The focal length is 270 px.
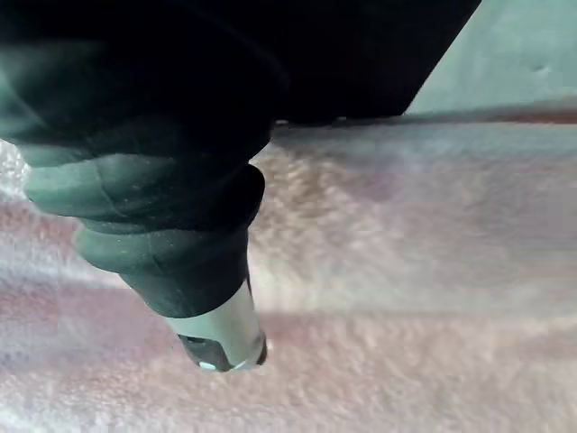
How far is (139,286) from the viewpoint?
6.3cm

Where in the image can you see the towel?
[406, 271]

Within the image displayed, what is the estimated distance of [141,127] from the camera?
0.05m

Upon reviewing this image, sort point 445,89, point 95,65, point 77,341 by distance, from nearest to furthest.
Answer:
1. point 95,65
2. point 445,89
3. point 77,341

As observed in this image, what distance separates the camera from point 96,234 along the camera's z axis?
2.42 inches

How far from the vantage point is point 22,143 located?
0.161ft

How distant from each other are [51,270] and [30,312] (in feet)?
0.12

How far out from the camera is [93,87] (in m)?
0.04

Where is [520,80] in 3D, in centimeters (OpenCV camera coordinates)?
(12.4, -7.6, 14.0)

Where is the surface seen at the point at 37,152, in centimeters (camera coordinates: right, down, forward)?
(-4.5, -1.4, 5.0)

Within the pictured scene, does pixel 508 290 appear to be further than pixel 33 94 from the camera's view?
Yes

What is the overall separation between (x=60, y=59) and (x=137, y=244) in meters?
0.04

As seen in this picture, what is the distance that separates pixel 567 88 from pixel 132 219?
8.40 inches

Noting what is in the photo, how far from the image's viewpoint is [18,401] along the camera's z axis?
0.630 feet

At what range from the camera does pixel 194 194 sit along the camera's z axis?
0.198ft

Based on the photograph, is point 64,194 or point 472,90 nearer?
point 64,194

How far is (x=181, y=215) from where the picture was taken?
0.06 metres
